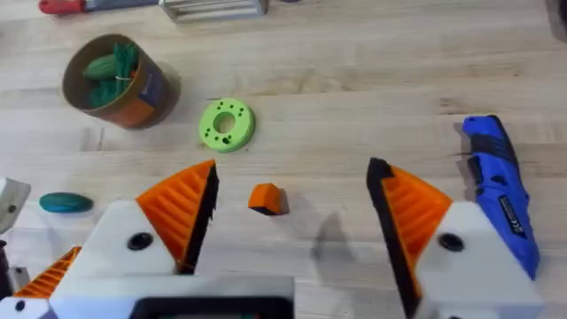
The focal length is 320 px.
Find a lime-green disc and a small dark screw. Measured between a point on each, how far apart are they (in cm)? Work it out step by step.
Lime-green disc: pixel (227, 107), depth: about 52.0 cm
Small dark screw: pixel (140, 240), depth: about 13.8 cm
Offset across the image: about 11.7 cm
Depth offset = 52.0 - 13.8 = 38.2 cm
Straight-line distance = sqrt(offset across the image^2 + depth offset^2) = sqrt(11.7^2 + 38.2^2) = 40.0 cm
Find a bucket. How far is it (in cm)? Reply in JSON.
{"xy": [138, 105], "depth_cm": 50.9}
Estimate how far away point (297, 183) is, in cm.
47.8
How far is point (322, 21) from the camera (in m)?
0.55
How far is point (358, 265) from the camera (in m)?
0.43
